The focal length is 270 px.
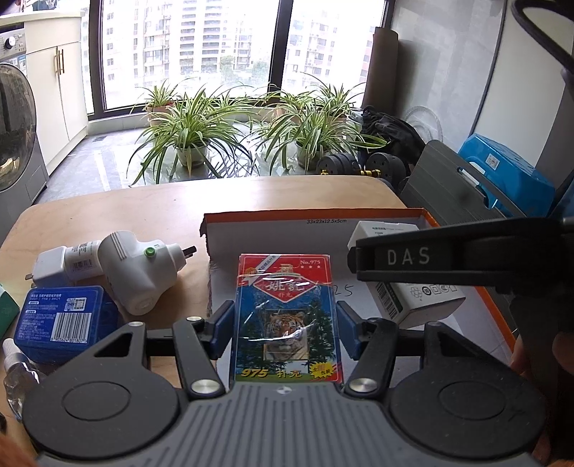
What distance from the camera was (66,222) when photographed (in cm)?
25.5

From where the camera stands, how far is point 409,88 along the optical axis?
4.183 ft

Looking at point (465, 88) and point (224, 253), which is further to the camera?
point (465, 88)

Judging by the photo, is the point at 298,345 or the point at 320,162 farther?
the point at 320,162

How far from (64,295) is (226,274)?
0.474 ft

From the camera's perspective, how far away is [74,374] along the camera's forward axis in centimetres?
5.1

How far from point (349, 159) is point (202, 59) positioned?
1191 mm

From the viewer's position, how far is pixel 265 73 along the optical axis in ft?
4.845

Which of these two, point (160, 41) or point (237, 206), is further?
point (160, 41)

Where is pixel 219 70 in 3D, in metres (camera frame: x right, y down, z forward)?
(-0.418, -1.110, 1.397)

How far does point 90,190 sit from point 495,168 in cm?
146.1

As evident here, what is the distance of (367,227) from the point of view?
0.178 m

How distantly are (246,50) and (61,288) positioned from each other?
5.660 ft

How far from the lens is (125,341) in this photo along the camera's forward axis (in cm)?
8.0

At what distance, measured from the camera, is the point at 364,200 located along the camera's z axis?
0.350m

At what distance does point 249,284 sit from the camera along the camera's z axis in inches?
6.07

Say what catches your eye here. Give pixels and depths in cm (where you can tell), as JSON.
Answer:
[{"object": "bulky white plastic plug", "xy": [140, 273], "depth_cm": 17.2}, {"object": "tray", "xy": [477, 298], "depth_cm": 19.5}, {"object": "ribbed blue plastic case", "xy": [61, 320], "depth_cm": 13.8}, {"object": "smaller white charger", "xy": [65, 266], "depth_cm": 18.0}, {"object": "card pack", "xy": [285, 313], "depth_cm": 14.2}, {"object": "clear glassy bottle", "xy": [16, 374]}]

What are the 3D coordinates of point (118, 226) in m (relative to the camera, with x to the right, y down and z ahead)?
(-0.190, -0.022, 0.261)
